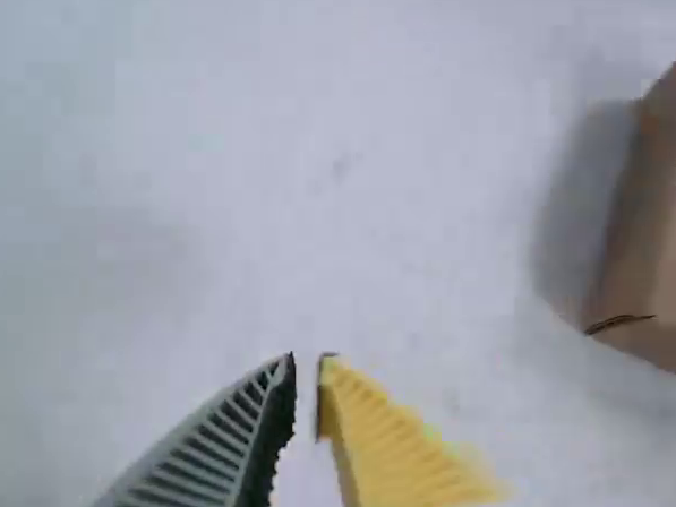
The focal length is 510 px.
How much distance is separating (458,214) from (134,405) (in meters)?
0.185

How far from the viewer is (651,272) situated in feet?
0.691

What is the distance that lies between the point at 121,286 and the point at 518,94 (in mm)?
240

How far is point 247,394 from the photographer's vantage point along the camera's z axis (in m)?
0.105

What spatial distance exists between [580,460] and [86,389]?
0.231 metres

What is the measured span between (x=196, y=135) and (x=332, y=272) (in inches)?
4.21

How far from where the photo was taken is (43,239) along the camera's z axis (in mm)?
259

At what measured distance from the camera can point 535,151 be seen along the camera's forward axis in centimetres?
28.4

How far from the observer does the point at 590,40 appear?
12.19 inches

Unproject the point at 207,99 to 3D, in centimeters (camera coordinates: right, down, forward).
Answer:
(-7.3, -8.6, 28.6)

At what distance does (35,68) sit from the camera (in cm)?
29.2

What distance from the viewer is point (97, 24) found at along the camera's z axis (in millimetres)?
304

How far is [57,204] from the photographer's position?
0.265 metres

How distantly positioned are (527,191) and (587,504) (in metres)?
0.153

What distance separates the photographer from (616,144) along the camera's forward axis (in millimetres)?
285

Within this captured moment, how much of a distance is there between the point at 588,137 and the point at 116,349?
0.895ft

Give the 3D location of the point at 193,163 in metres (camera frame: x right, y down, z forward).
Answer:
(-0.077, -0.048, 0.273)

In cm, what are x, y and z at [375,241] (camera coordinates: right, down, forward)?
(1.9, -0.6, 26.3)
